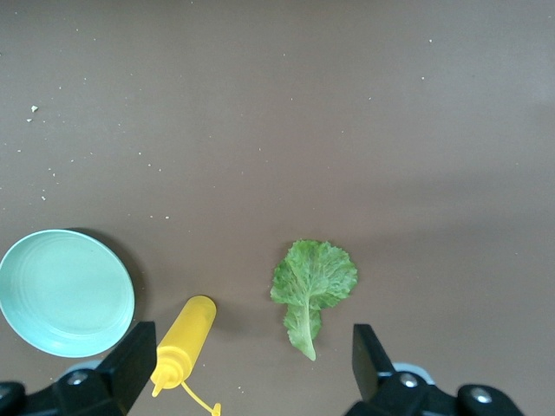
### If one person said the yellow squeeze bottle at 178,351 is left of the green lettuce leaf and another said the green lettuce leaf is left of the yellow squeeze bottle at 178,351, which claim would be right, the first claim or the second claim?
the first claim

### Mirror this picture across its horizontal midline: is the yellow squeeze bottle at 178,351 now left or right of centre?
left

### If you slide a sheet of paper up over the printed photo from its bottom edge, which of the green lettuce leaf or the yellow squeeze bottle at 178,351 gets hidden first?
the yellow squeeze bottle

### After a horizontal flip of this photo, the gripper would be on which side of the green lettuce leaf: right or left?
right

